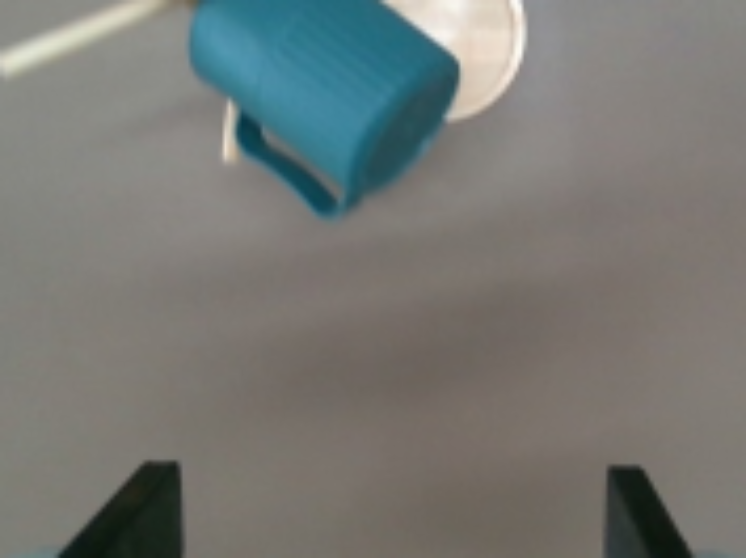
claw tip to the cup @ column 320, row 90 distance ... 0.17 m
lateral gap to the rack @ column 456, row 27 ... right: 0.02 m
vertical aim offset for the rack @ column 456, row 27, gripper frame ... up: 0.16 m
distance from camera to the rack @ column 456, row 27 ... 0.55 m
